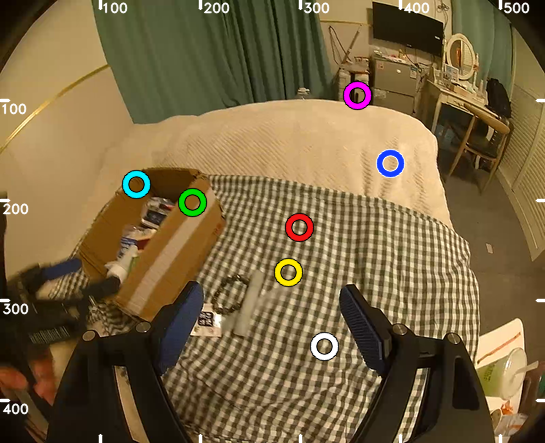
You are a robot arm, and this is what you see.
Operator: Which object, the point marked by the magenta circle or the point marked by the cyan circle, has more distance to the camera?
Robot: the point marked by the magenta circle
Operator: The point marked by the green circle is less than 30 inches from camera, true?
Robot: yep
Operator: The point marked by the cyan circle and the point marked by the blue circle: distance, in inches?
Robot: 25.7 inches
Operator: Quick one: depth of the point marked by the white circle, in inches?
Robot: 11.1 inches
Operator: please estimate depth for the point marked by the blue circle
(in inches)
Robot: 18.8 inches
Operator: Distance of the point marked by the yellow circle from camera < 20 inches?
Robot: yep
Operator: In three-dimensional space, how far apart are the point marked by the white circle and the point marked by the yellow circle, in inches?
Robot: 5.9 inches
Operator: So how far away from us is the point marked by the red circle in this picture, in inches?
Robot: 17.0 inches
